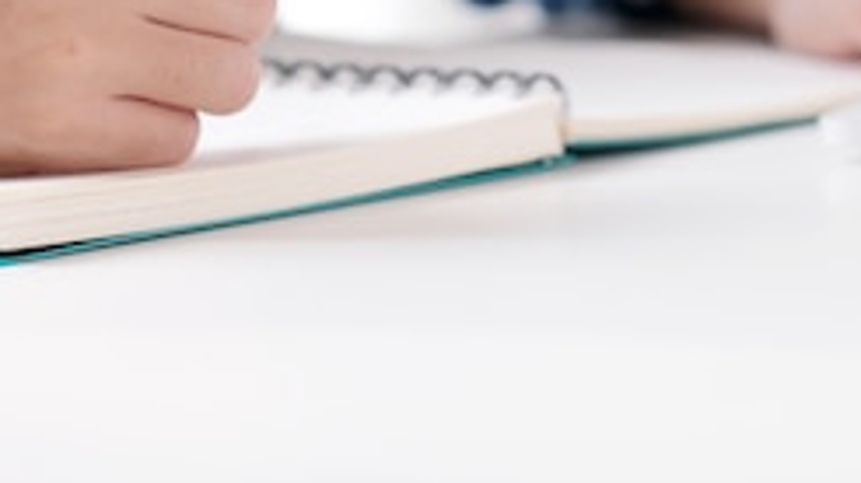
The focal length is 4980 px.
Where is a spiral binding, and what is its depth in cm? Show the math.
Position in the image: (414, 75)
Endpoints: (267, 68), (568, 92)
Span in pixels = sqrt((568 - 267)^2 + (92 - 68)^2) = 302 px
Physical span: about 8.3 cm
Distance from the camera = focal length * physical span / span in pixels = 4980 * 8.3 / 302 = 136.9 cm
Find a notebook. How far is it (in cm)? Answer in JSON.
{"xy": [264, 148], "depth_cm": 124.0}
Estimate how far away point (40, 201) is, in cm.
115.7
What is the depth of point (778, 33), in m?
1.55
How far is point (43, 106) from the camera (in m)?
1.19
